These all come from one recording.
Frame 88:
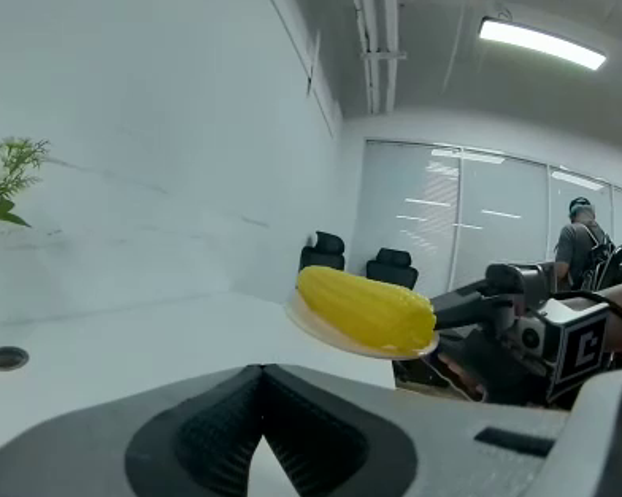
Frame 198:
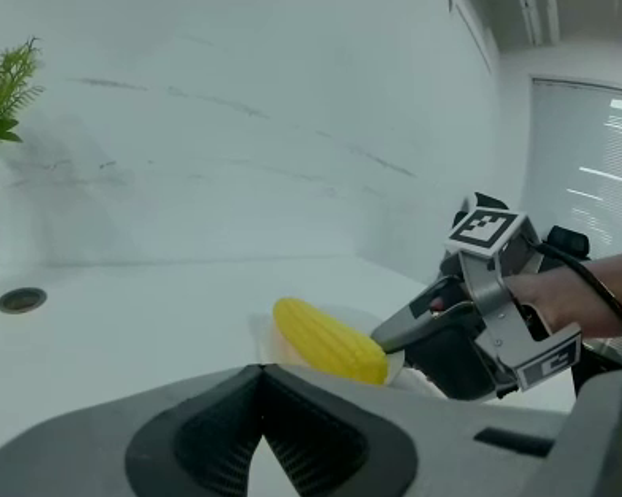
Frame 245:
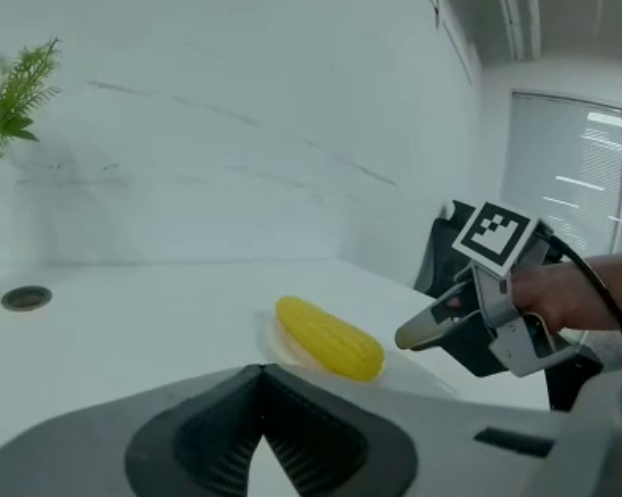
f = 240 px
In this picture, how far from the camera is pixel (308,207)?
0.677 meters
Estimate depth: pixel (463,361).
0.252 meters
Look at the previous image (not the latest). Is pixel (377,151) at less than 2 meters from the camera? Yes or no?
yes
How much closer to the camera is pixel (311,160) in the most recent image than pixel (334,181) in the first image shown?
2.062 meters
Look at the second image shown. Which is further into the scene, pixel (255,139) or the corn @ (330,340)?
pixel (255,139)
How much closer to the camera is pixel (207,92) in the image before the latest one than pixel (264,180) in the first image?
0.746 meters
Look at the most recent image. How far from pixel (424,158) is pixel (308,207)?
0.830 meters
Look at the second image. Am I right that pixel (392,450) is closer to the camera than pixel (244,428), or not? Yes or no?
yes
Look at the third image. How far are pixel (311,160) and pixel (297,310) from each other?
0.452 meters
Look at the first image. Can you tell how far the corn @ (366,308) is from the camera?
0.195 meters
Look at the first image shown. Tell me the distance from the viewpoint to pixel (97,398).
0.201 meters
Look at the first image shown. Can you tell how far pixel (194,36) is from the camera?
0.533 meters
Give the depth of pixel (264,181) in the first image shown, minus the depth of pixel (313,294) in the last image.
0.639 meters
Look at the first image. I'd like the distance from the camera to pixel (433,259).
2.649 meters
